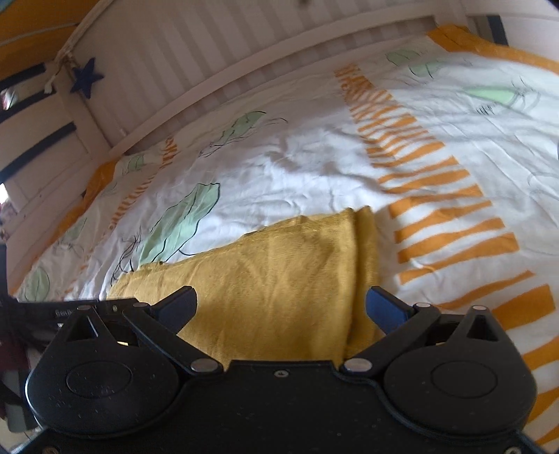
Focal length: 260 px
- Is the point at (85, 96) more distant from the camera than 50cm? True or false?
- True.
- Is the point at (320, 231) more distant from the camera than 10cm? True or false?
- True.
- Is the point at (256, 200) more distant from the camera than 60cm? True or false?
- False.
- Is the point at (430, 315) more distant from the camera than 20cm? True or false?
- False.
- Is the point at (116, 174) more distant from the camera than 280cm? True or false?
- False.
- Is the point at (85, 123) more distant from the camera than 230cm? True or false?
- False.
